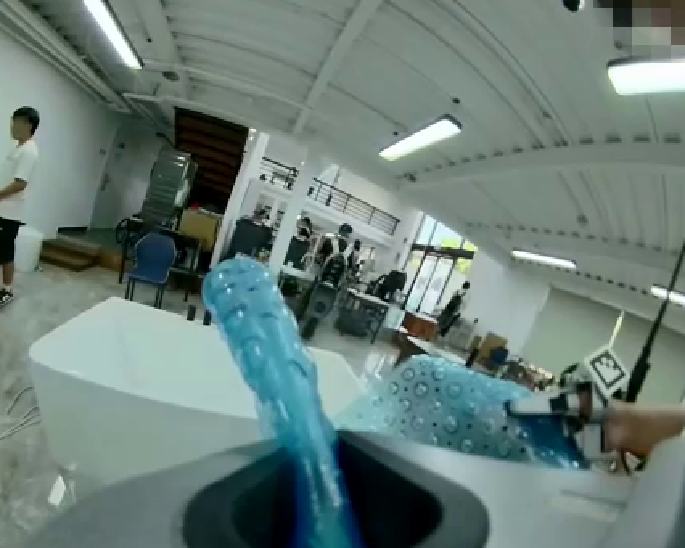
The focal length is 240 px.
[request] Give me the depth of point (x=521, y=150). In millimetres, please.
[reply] 2142 millimetres or so.
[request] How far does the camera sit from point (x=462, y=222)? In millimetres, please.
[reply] Point (x=462, y=222) sits about 4931 millimetres away.
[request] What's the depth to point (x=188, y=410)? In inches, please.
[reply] Close to 24.5 inches.
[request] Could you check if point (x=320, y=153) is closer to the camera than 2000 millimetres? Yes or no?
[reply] No
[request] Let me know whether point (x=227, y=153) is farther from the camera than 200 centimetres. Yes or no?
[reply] Yes
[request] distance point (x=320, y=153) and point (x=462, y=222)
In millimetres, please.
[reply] Approximately 3176 millimetres.
